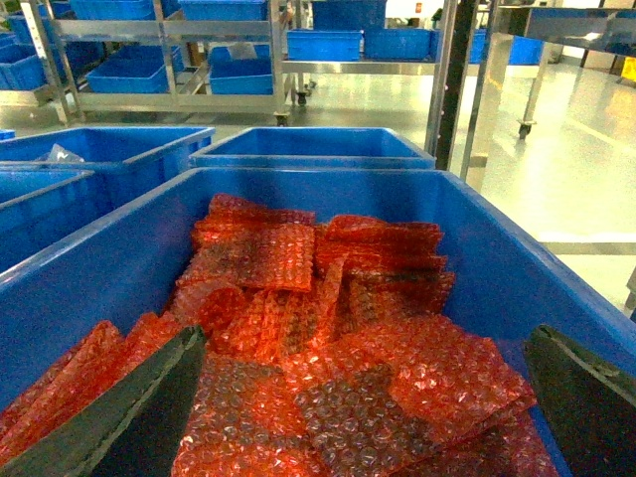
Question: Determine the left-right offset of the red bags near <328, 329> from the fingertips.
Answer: Left by 0.8 centimetres.

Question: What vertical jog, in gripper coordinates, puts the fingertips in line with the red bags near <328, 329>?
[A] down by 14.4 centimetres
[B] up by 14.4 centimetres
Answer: A

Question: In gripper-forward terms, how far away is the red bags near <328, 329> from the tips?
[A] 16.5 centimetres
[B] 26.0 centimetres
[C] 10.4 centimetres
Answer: A

